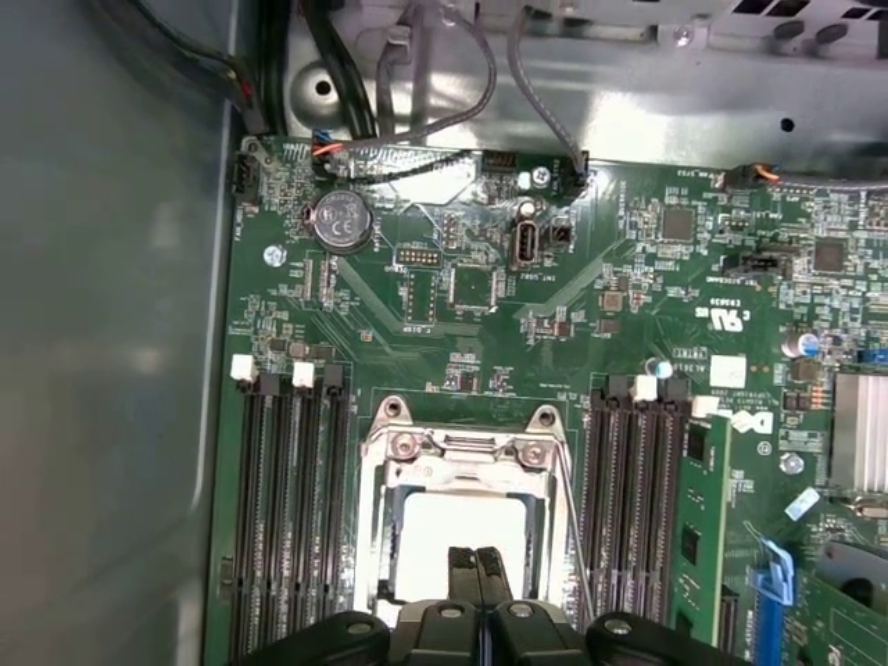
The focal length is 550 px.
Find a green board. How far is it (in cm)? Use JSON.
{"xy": [426, 315], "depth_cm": 20.0}
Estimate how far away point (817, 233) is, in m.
0.203
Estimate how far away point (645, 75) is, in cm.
21.6
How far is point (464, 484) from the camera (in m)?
0.192
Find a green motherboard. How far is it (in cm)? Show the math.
Location: (479, 287)
Edge pixels: (221, 401), (833, 401)
Apparent span = 833 - 221 = 612 px
Actual span ≈ 22.5 cm
Depth = focal length · actual span / apparent span = 550 · 22.5 / 612 = 20.2 cm
